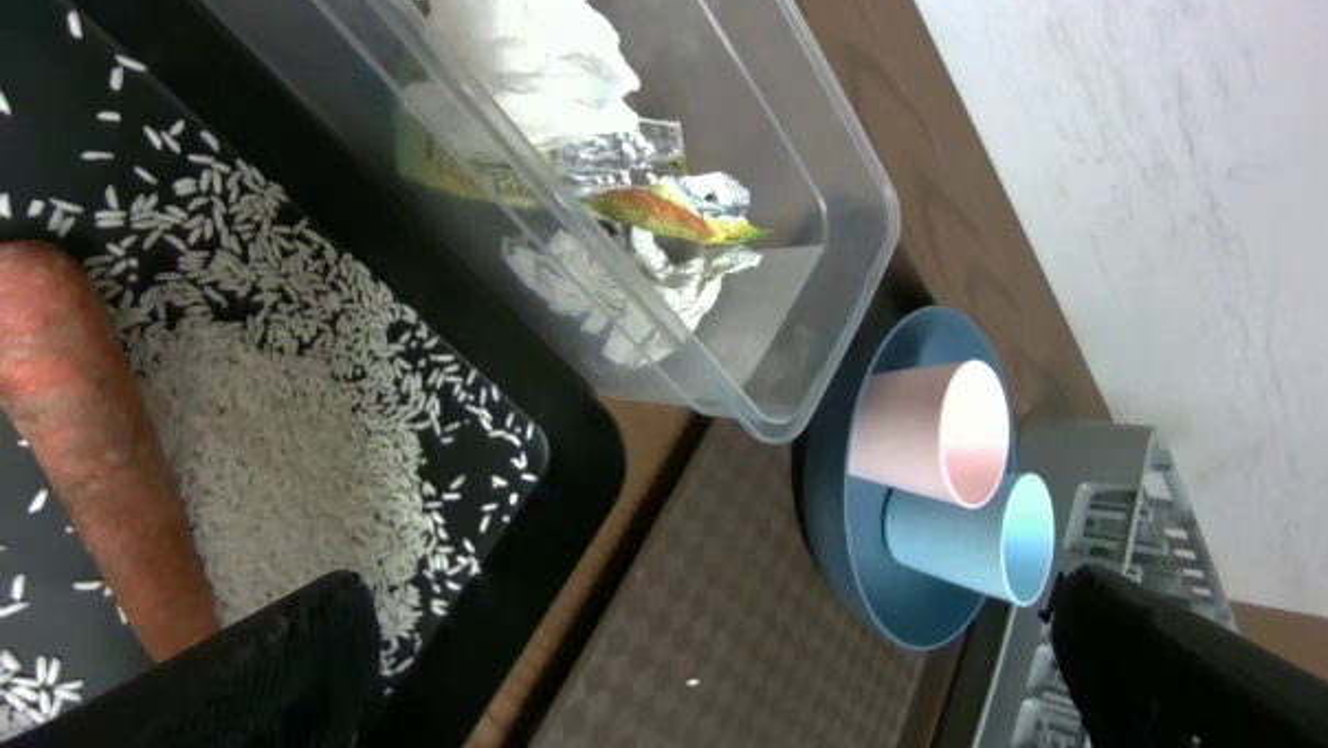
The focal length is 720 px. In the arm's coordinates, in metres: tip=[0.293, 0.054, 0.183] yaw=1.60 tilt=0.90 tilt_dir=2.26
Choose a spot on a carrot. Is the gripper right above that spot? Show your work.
Carrot: at (71, 394)
Spot straight below the gripper: (292, 474)
Gap right in the image ≈ -0.055 m
Gap up in the image ≈ 0.026 m
Image right, in the arm's axes = (cos(yaw), sin(yaw)) = (cos(1.60), sin(1.60)) = (-0.029, 1.000)
Image up, in the arm's axes = (-sin(yaw), cos(yaw)) = (-1.000, -0.029)
Move = gap right × image right + gap up × image up = -0.055 × (-0.029, 1.000) + 0.026 × (-1.000, -0.029) = (-0.024, -0.056) m
Goal = tip + move = (0.293, 0.054) + (-0.024, -0.056) = (0.269, -0.002) m
Length of the move = √((-0.024)² + (-0.056)²) = 0.061 m
Lined up (within 0.02 m)? 0.061 ≥ 0.02, so no
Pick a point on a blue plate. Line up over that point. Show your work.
Blue plate: at (920, 608)
Spot straight below the gripper: (292, 474)
Gap right in the image ≈ 0.345 m
Gap up in the image ≈ -0.107 m
Image right, in the arm's axes = (cos(yaw), sin(yaw)) = (cos(1.60), sin(1.60)) = (-0.029, 1.000)
Image up, in the arm's axes = (-sin(yaw), cos(yaw)) = (-1.000, -0.029)
Move = gap right × image right + gap up × image up = 0.345 × (-0.029, 1.000) + (-0.107) × (-1.000, -0.029) = (0.097, 0.348) m
Goal = tip + move = (0.293, 0.054) + (0.097, 0.348) = (0.390, 0.402) m
Length of the move = √(0.097² + 0.348²) = 0.361 m
Already lined up (within 0.02 m)? 0.361 ≥ 0.02, so no
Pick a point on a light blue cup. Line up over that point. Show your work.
Light blue cup: at (983, 548)
Spot straight below the gripper: (292, 474)
Gap right in the image ≈ 0.324 m
Gap up in the image ≈ -0.058 m
Image right, in the arm's axes = (cos(yaw), sin(yaw)) = (cos(1.60), sin(1.60)) = (-0.029, 1.000)
Image up, in the arm's axes = (-sin(yaw), cos(yaw)) = (-1.000, -0.029)
Move = gap right × image right + gap up × image up = 0.324 × (-0.029, 1.000) + (-0.058) × (-1.000, -0.029) = (0.049, 0.326) m
Goal = tip + move = (0.293, 0.054) + (0.049, 0.326) = (0.342, 0.380) m
Length of the move = √(0.049² + 0.326²) = 0.330 m
Already lined up (within 0.02 m)? 0.330 ≥ 0.02, so no
